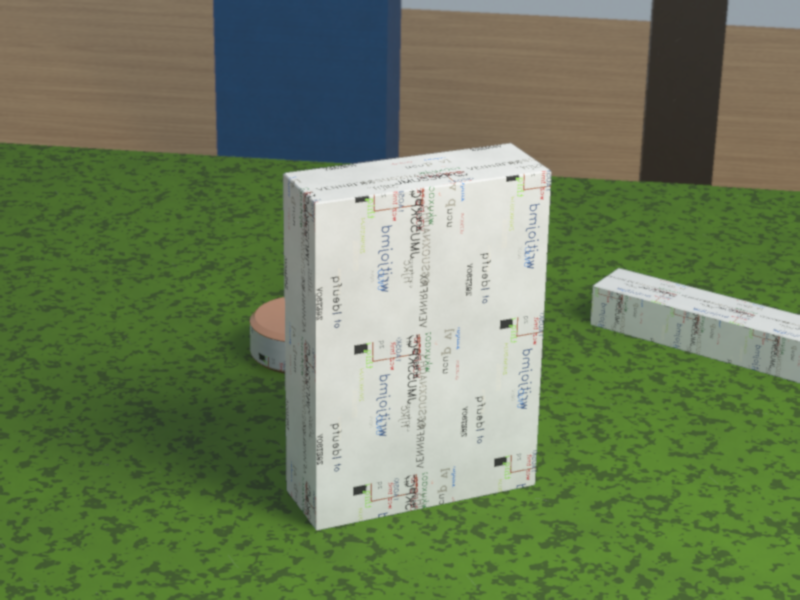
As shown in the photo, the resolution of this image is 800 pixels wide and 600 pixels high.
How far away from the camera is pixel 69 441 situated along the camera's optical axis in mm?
1348

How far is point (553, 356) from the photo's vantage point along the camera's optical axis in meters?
1.491

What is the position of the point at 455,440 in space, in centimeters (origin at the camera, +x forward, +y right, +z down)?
(125.6, 3.8, 9.6)

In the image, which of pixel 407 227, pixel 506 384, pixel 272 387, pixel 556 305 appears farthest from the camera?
pixel 556 305

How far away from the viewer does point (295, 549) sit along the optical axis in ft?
3.991

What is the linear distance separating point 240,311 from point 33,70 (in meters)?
3.925

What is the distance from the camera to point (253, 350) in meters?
1.468

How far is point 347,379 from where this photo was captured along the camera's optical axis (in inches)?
47.29

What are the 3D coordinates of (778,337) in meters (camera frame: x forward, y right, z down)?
(1.450, 0.300, 0.030)

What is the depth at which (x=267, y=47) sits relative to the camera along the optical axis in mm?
3981

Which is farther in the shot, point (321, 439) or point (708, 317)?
point (708, 317)

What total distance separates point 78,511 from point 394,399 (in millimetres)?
233

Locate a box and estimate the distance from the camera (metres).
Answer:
[413, 330], 1.207 metres

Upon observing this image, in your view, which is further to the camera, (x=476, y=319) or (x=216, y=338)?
(x=216, y=338)

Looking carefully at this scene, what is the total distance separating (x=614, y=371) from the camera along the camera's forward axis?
4.816ft

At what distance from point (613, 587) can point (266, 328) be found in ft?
1.303

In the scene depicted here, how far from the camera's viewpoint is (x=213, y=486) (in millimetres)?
1291

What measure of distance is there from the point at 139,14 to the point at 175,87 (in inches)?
31.12
